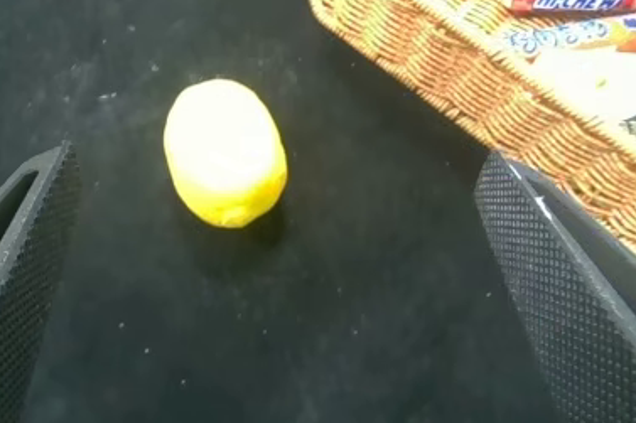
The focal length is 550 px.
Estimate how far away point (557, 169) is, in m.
0.30
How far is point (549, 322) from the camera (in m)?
0.10
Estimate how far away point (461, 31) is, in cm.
28.3
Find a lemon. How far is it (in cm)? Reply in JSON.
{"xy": [226, 152], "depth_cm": 27.1}
